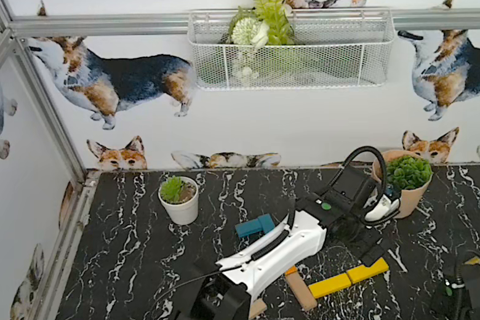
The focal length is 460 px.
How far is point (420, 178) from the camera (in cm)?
104.8
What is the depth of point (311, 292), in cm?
98.8
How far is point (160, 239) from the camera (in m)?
1.104
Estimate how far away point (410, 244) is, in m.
1.089
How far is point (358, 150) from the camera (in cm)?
78.6
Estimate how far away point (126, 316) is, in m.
0.969
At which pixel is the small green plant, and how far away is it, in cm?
(172, 187), 105.3 cm
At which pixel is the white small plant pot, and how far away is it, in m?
(180, 197), 1.067 m
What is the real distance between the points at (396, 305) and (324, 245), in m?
0.358
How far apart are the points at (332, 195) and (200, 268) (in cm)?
27.9
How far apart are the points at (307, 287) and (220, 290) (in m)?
0.414
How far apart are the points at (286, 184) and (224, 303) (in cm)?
67.3
